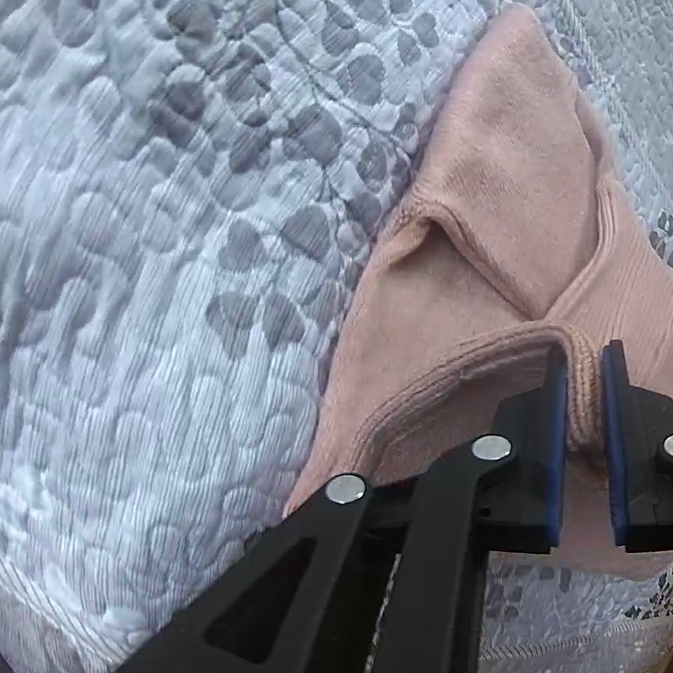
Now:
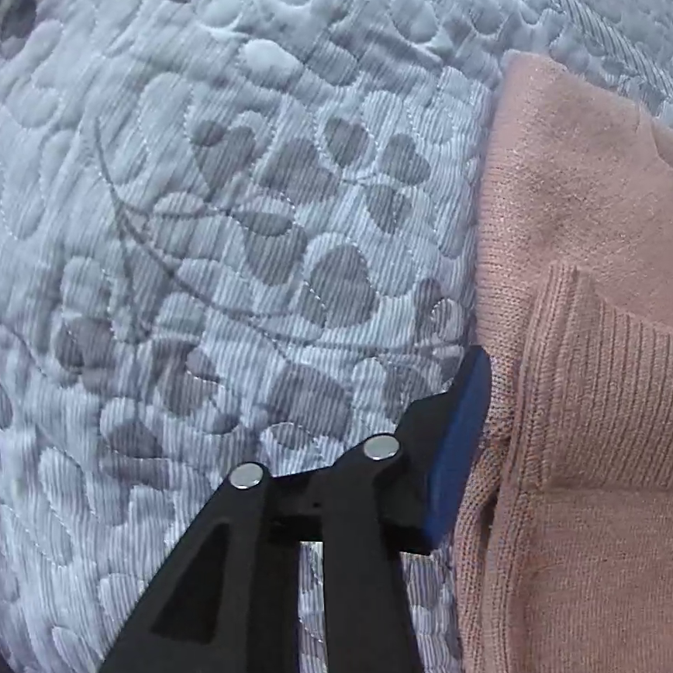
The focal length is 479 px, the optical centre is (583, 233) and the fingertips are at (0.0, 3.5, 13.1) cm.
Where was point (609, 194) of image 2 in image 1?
[536, 115]
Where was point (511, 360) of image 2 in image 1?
[444, 171]
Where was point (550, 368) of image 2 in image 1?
[465, 191]
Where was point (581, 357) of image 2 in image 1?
[483, 197]
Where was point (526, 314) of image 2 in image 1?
[462, 151]
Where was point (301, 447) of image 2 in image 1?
[296, 160]
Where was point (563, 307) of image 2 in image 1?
[482, 164]
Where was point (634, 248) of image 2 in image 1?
[537, 158]
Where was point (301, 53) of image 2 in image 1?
out of view
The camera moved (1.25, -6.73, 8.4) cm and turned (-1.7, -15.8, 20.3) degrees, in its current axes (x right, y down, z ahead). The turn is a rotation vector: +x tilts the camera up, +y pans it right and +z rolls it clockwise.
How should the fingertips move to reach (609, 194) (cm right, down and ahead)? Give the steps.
In image 1: (536, 115)
Lens distortion: small
Corrected for the turn = (536, 115) rotated by (1.7, 15.8, -20.3) degrees = (625, 101)
Disparity in y = 101 − 194 = -93 px
Pixels from centre = 101 − 233 = -132 px
Depth = (focal length × move down − pixels from centre × move ahead) ÷ disparity = (479 × (-6.73) − (-132) × 8.4) ÷ (-93) = (-3223.67 − (-1108.8)) ÷ (-93) = -2114.87 ÷ (-93) = 22.7 cm
Right of the camera = (x − centre x) × depth ÷ focal length = (609 − 583) × 22.7 ÷ 479 = 1.2 cm
Down from the camera = (y − centre y) × depth ÷ focal length = (194 − 233) × 22.7 ÷ 479 = -1.8 cm
Offset = (right, down, depth) − fingertips = (1.2, -1.8, 22.7) − (0.0, 3.5, 13.1) = (1.2, -5.3, 9.6) cm
Between the fingers? no
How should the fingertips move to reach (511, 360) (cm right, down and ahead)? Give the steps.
In image 1: (444, 171)
Lens distortion: small
Corrected for the turn = (444, 171) rotated by (1.7, 15.8, -20.3) degrees = (562, 187)
Disparity in y = 187 − 360 = -173 px
Pixels from centre = 187 − 233 = -46 px
Depth = (focal length × move down − pixels from centre × move ahead) ÷ disparity = (479 × (-6.73) − (-46) × 8.4) ÷ (-173) = (-3223.67 − (-386.4)) ÷ (-173) = -2837.27 ÷ (-173) = 16.4 cm
Right of the camera ≈ -2.6 cm
Down from the camera ≈ 4.5 cm
Offset = (right, down, depth) − fingertips = (-2.6, 4.5, 16.4) − (0.0, 3.5, 13.1) = (-2.6, 1.0, 3.3) cm
Between the fingers? no
